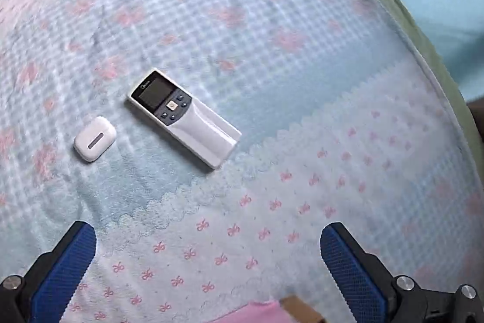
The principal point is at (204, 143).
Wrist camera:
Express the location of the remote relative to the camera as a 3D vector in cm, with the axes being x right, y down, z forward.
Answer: (-2.5, -3.5, 32.2)
